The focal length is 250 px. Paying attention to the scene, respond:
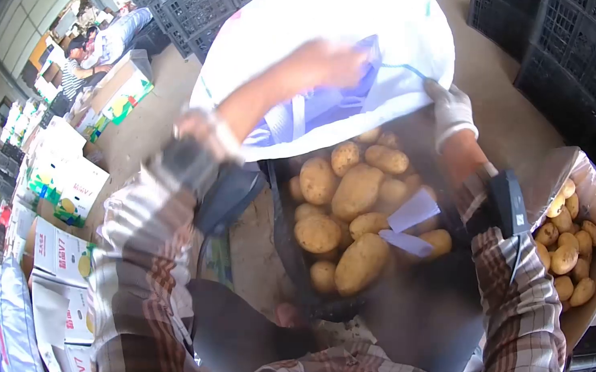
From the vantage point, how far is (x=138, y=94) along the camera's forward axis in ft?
5.02

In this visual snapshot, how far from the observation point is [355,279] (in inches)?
16.85

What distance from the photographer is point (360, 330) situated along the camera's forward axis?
0.63 metres

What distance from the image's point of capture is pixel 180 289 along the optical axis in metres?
0.20

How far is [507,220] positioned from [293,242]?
1.304 feet

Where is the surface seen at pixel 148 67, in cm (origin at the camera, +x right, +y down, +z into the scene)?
(-115.2, -86.7, 144.4)

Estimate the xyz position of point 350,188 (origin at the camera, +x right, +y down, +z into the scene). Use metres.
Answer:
(0.111, 0.005, 0.523)

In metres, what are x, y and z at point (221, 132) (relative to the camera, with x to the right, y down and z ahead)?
(-0.068, -0.047, 0.207)

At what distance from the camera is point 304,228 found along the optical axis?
507mm

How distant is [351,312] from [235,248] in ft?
1.82

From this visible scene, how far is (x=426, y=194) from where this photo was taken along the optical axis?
1.454 ft

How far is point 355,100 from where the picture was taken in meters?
0.47

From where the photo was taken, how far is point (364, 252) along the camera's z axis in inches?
17.03

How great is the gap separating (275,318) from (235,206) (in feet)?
2.02

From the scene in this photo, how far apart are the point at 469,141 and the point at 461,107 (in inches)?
2.07

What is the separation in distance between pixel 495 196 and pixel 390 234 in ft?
0.85

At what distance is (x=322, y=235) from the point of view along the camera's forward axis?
18.93 inches

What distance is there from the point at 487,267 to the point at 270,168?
48.6cm
